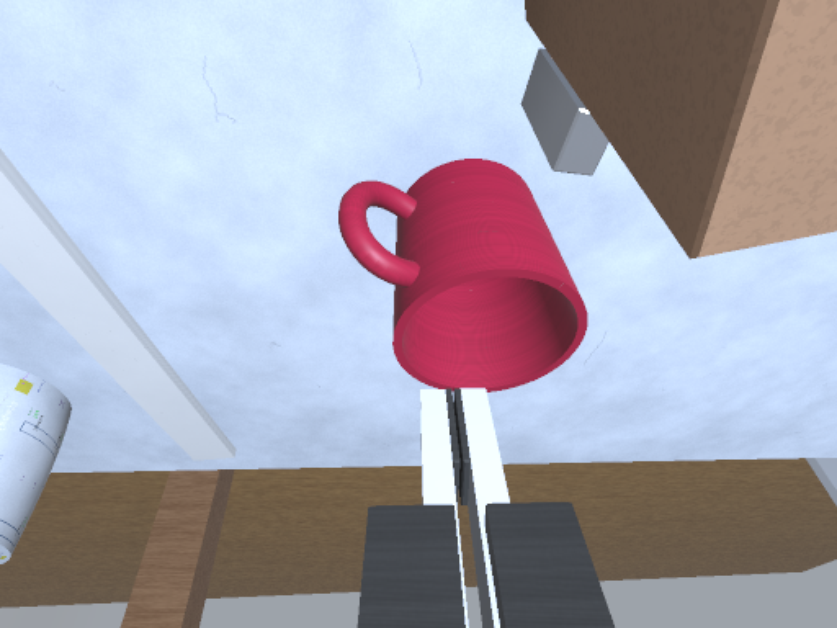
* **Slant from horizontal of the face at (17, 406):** 83°
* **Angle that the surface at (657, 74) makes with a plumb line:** 0°
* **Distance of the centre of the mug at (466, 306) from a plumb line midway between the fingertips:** 23 millimetres
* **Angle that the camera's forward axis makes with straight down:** 48°
